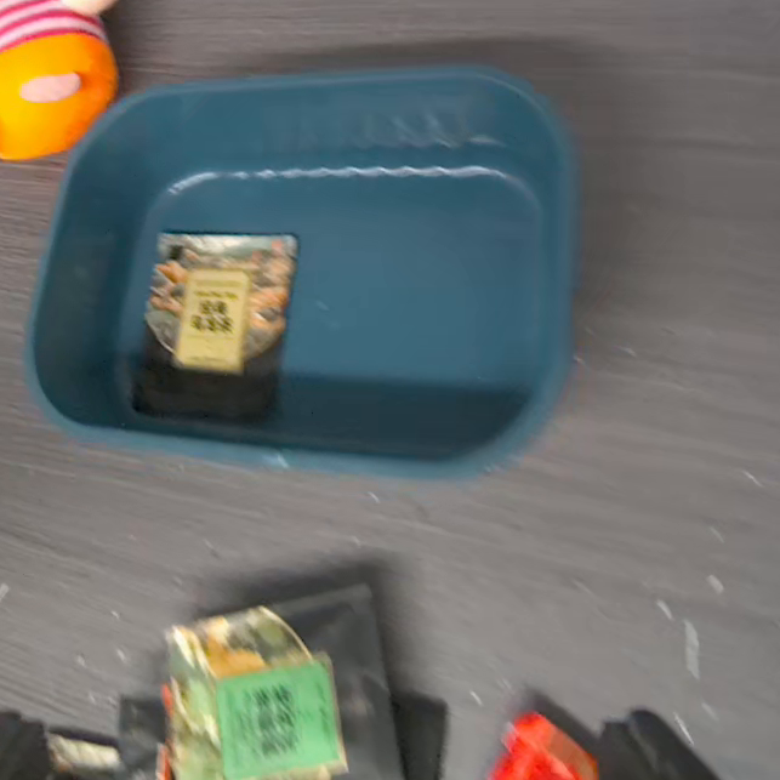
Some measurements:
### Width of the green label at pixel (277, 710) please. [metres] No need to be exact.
That'd be about 0.05 metres.

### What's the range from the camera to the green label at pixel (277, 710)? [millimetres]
Its depth is about 326 millimetres.

